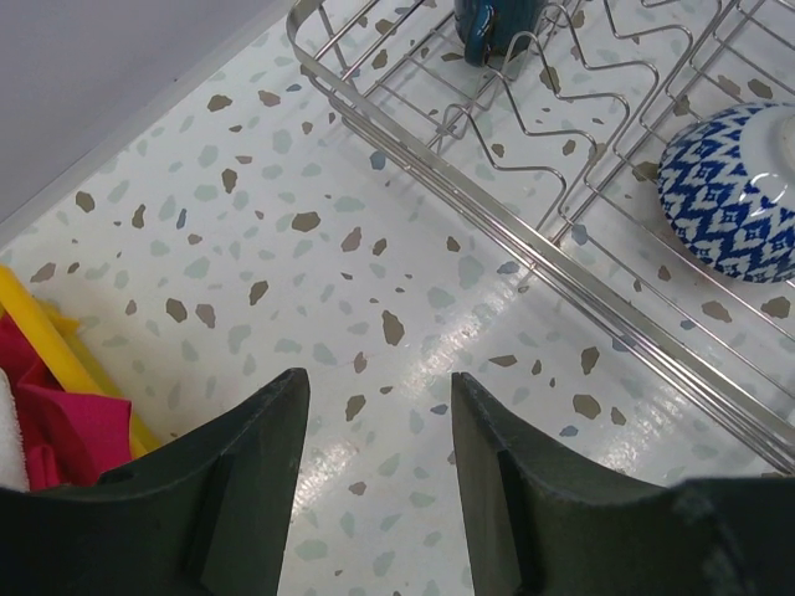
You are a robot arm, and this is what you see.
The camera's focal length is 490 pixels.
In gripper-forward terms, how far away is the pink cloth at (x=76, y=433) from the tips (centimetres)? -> It's 4 centimetres.
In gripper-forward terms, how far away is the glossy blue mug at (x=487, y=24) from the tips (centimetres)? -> It's 25 centimetres.
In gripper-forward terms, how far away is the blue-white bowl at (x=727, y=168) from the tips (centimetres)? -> It's 16 centimetres.
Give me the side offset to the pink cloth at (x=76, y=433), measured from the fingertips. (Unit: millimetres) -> For the pink cloth at (x=76, y=433): 168 millimetres to the left.
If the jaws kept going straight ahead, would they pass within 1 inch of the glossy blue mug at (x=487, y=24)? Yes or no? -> No.
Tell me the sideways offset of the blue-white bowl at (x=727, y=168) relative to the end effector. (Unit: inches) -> Maybe 8 inches to the right.
